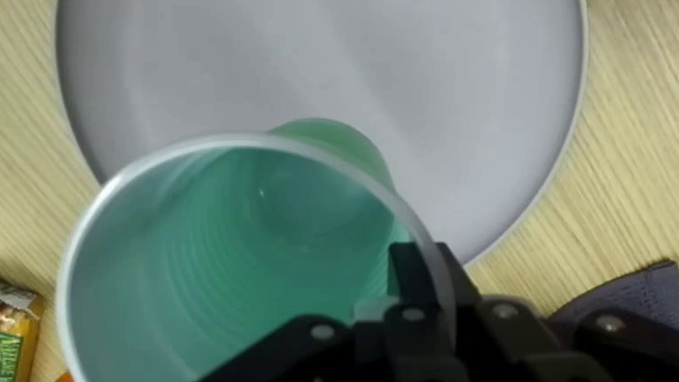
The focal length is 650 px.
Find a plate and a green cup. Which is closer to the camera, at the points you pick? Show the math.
Plate: at (379, 18), depth: about 31.7 cm
Green cup: at (234, 235), depth: about 22.9 cm
Depths: 22.9 < 31.7
Closer to the camera: green cup
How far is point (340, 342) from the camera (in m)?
0.118
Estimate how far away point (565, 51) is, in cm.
31.0
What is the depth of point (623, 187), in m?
0.338
